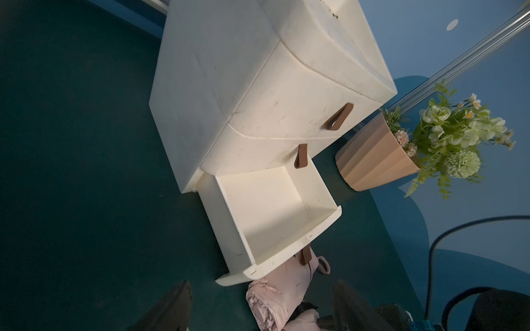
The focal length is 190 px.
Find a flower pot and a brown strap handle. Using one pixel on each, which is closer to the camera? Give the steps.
Flower pot: at (372, 160), depth ≈ 51.6 cm
Brown strap handle: at (335, 121), depth ≈ 22.8 cm
Comparison: 22.8 < 51.6
Closer to the camera: brown strap handle
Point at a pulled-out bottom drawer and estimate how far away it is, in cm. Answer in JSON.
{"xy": [271, 209], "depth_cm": 34.4}
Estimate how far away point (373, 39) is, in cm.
29.4
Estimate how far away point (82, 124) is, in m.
0.23
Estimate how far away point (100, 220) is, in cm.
20.4
